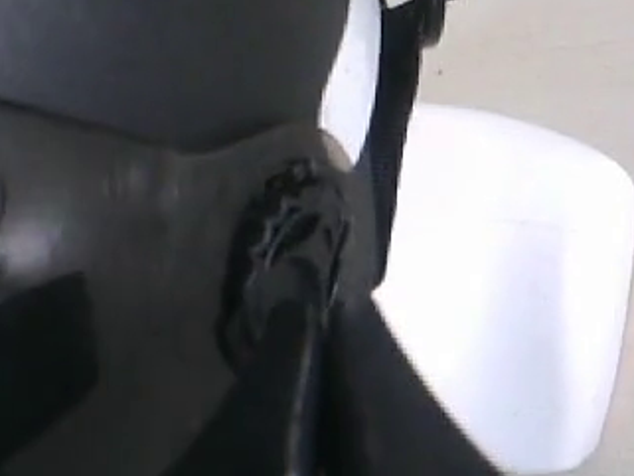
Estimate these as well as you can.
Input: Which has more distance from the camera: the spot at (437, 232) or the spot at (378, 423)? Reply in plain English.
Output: It's the spot at (437, 232).
